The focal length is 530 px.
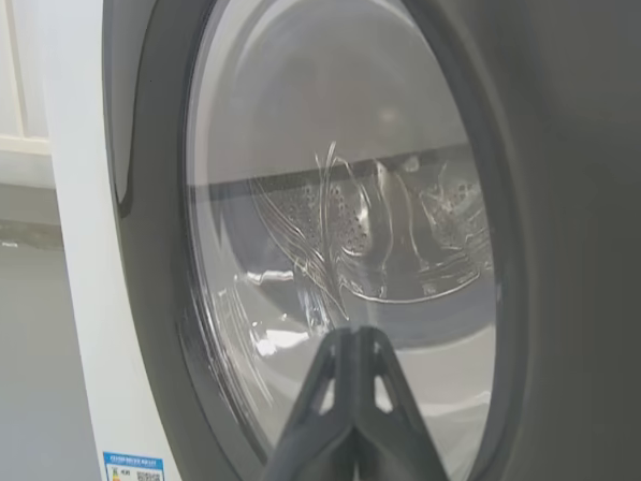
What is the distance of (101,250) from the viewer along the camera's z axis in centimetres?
48.5

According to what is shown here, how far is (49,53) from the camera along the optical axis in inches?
16.43

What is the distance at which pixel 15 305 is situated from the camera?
3.638 feet

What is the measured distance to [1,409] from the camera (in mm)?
829

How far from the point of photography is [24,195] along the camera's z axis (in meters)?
1.397
